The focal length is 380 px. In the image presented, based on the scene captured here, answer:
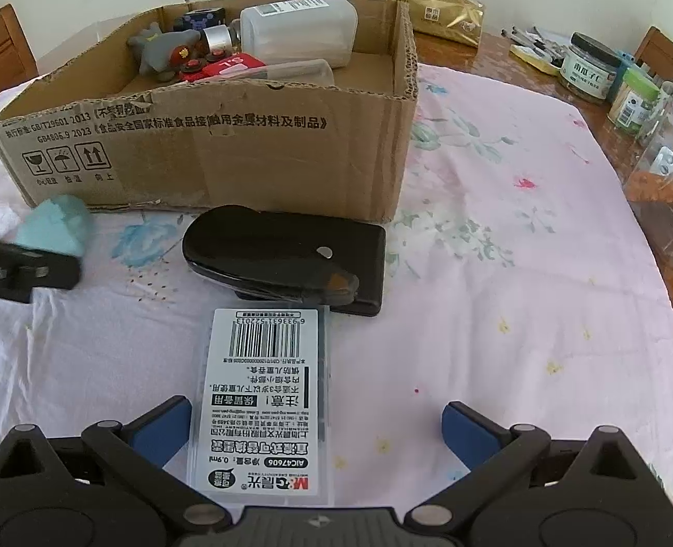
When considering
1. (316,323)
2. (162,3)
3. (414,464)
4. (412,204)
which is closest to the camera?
(414,464)

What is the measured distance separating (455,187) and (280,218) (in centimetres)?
11.3

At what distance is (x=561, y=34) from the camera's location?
982 mm

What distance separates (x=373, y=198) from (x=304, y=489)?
0.132 m

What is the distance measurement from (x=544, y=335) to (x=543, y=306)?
0.70 inches

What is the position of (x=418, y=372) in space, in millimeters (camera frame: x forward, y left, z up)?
(157, -35, -41)

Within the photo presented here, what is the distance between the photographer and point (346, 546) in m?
0.044

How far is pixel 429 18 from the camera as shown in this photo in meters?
0.413

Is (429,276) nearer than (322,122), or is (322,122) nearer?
(322,122)

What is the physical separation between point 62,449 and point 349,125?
15.0 centimetres

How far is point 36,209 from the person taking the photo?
0.184m

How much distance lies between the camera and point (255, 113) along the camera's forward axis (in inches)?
5.93

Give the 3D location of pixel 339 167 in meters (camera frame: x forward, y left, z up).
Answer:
(0.170, -0.001, 0.048)

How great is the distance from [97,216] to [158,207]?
0.149 feet

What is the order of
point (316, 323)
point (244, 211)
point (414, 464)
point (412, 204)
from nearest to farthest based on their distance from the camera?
1. point (414, 464)
2. point (316, 323)
3. point (244, 211)
4. point (412, 204)

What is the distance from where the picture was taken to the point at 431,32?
42.7cm

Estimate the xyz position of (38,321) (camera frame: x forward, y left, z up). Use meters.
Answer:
(0.158, 0.158, -0.021)

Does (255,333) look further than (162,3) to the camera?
No

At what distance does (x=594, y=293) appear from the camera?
19.0 centimetres

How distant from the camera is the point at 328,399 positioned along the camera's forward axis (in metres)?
0.146

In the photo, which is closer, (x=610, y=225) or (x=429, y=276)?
(x=429, y=276)

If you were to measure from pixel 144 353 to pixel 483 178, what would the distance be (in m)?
0.226

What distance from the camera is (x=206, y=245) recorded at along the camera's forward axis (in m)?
0.168
